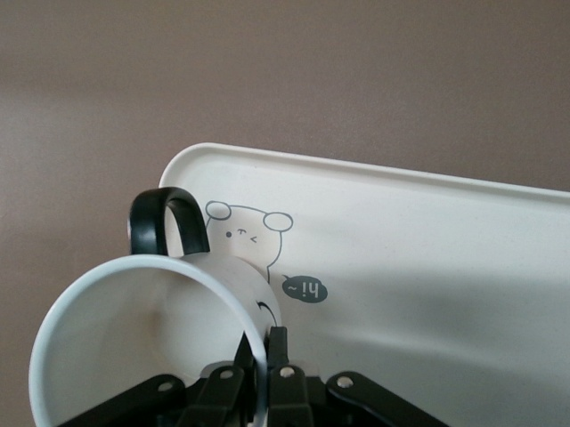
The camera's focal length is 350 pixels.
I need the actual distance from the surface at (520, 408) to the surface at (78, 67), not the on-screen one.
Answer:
14.1 inches
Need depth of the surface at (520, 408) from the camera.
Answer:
7.2 inches
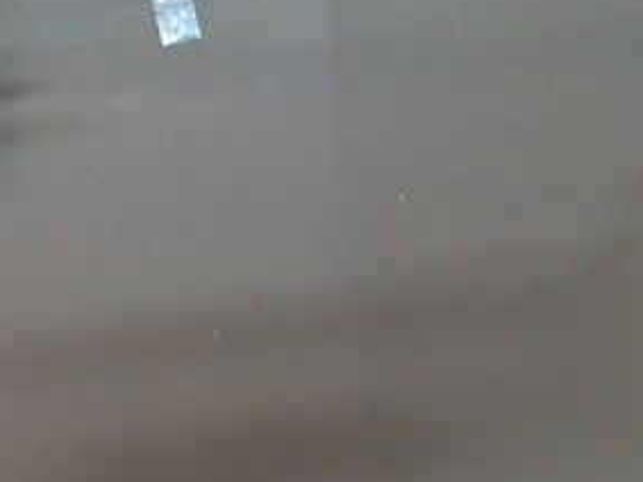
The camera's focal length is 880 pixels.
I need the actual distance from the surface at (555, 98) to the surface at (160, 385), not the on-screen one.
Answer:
11.8 inches
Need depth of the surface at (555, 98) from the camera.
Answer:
22.5 inches
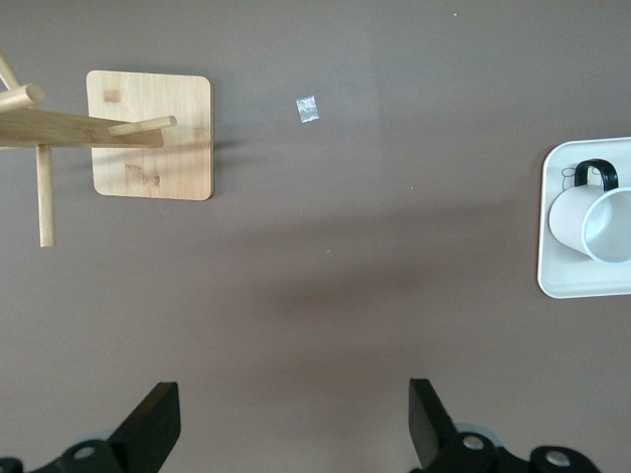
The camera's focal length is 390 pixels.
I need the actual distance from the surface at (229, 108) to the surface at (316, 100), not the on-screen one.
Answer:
4.5 inches
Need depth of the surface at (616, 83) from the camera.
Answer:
19.3 inches
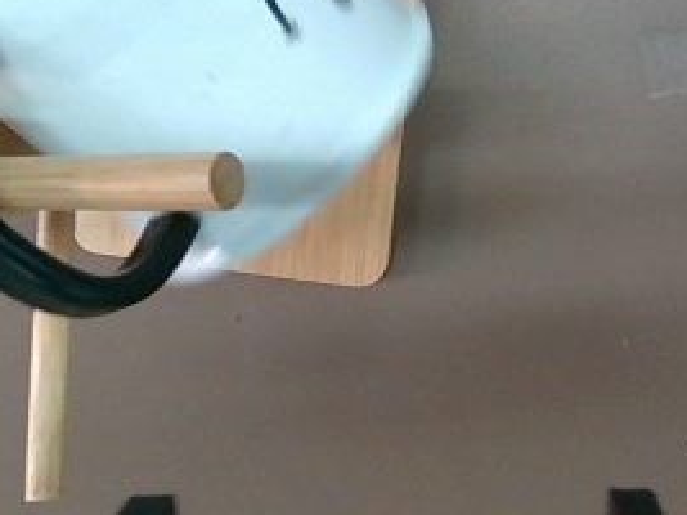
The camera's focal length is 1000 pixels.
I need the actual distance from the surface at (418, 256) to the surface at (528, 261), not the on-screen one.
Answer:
2.2 inches
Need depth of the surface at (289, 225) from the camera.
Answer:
9.3 inches
